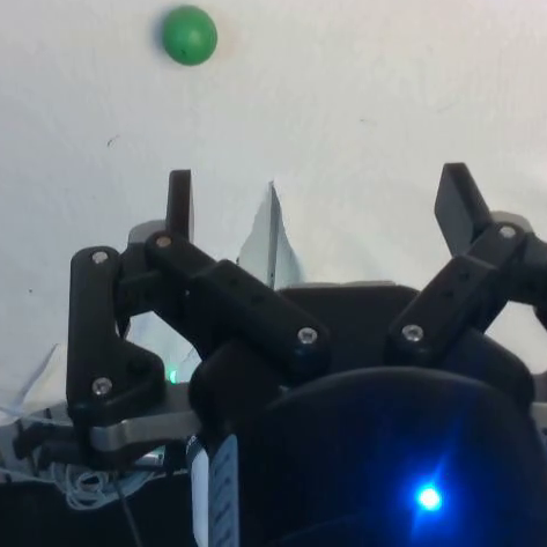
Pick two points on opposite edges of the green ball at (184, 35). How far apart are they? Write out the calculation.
Physical span ≈ 4.1 cm
Edges: (163, 35), (216, 35)
Span in the image = 216 - 163 = 53 px
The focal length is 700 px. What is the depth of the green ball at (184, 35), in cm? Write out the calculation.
Distance = focal length × physical span / span in the image = 700 × 4.1 / 53 = 54.2 cm
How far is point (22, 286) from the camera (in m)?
0.75
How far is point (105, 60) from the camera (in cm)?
58.2
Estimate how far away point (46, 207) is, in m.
0.68
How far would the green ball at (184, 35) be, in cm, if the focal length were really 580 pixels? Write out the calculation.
Distance = focal length × physical span / span in the image = 580 × 4.1 / 53 = 44.9 cm
